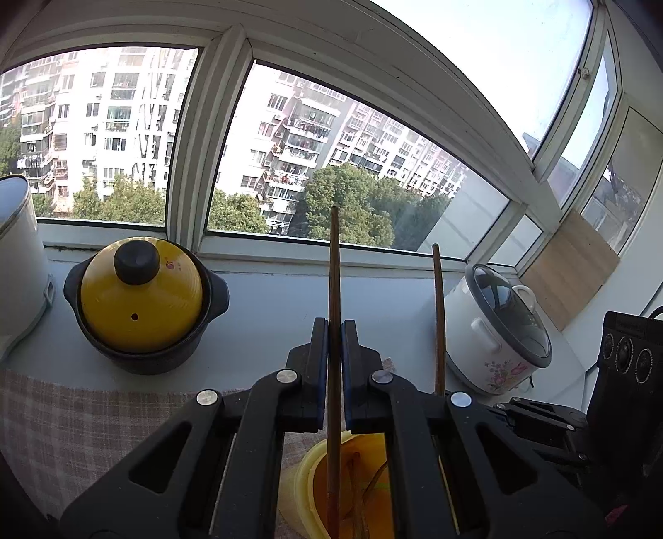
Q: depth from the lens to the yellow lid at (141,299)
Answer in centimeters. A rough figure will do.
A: Roughly 18 cm
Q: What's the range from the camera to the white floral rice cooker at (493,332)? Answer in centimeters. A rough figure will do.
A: Roughly 34 cm
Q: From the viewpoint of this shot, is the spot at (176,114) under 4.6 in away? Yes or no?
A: No
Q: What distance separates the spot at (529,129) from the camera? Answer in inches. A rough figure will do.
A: Roughly 20 in
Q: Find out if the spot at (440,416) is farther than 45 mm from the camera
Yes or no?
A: Yes
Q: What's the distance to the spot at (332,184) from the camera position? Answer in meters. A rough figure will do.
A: Roughly 0.44 m
